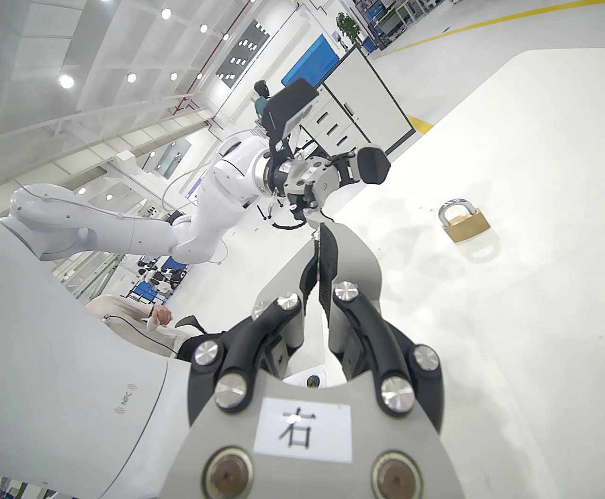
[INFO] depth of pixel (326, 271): 0.110m
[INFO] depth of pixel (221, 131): 5.617m
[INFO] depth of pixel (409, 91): 2.658m
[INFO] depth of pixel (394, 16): 4.115m
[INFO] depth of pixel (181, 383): 0.346m
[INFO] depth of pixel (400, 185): 0.454m
